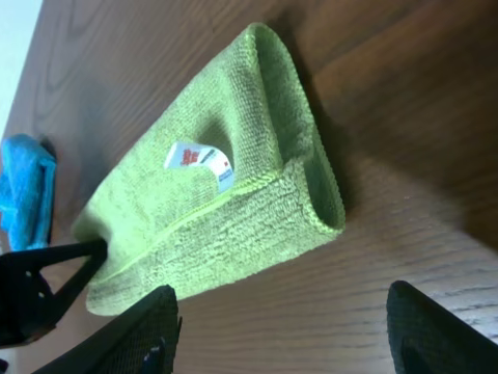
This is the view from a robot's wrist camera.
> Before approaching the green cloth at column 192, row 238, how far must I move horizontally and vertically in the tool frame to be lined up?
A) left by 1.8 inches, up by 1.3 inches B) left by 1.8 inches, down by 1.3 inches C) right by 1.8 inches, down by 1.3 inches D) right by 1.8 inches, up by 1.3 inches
B) left by 1.8 inches, down by 1.3 inches
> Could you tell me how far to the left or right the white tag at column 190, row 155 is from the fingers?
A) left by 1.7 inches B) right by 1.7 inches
A) left by 1.7 inches
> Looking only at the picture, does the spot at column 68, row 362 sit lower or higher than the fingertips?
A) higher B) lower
B) lower
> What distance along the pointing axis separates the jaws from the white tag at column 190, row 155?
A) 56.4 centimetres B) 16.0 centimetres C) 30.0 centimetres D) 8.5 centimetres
D) 8.5 centimetres
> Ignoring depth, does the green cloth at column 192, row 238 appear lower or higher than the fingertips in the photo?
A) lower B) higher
B) higher
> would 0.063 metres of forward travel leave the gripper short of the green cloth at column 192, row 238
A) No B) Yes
B) Yes
